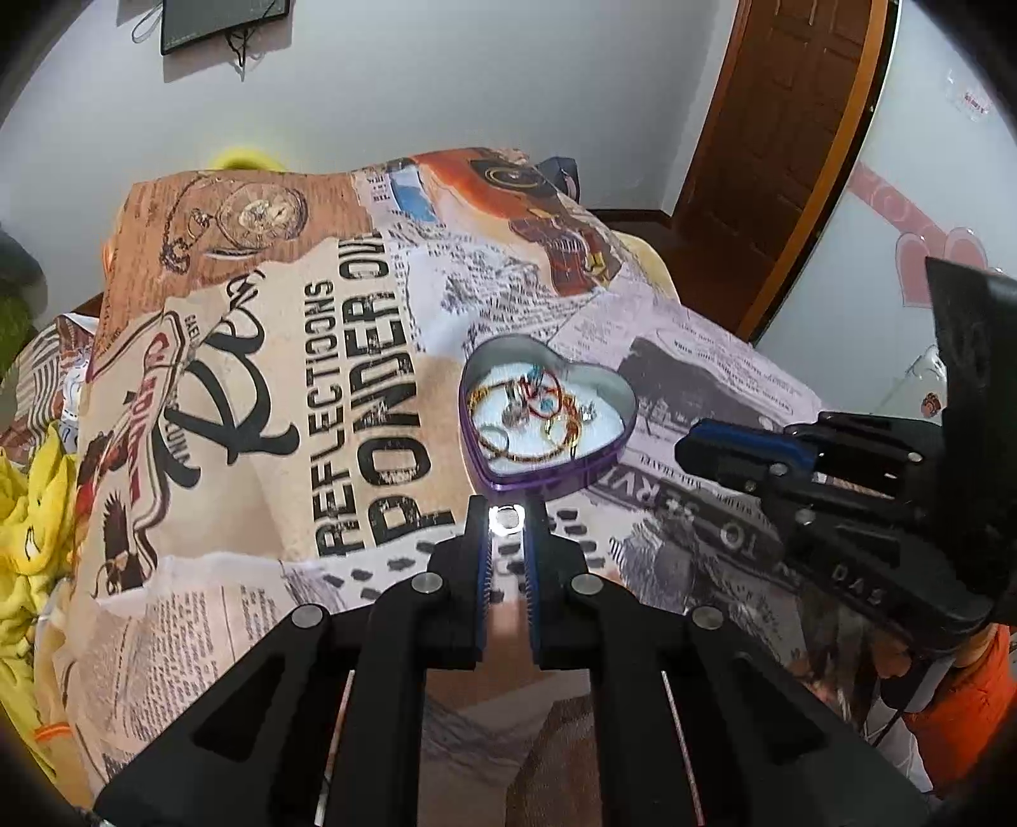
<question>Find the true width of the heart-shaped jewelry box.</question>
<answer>9.7cm</answer>
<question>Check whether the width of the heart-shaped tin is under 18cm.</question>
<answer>yes</answer>
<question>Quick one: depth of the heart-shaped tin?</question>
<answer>19.2cm</answer>
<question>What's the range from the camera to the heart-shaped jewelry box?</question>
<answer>23.2cm</answer>
